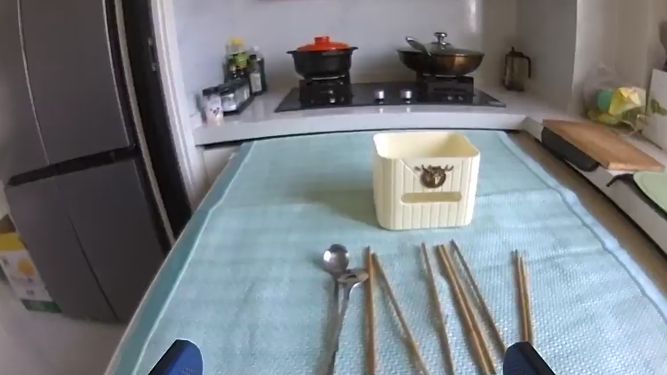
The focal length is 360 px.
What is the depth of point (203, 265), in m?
0.53
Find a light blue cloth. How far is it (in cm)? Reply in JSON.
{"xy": [241, 286], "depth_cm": 48.8}
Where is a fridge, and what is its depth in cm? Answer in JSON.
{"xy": [76, 122], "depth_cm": 88.1}
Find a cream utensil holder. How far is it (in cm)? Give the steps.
Pixel: (426, 175)
Endpoints: (373, 180), (477, 180)
Apparent size = 477 − 373 = 104 px
Real size ≈ 16.3 cm
Distance = focal length × real size / apparent size = 360 × 16.3 / 104 = 56.4 cm
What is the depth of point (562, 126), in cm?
82.3
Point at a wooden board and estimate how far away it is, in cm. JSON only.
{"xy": [597, 140], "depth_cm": 73.4}
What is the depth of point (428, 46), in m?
1.12
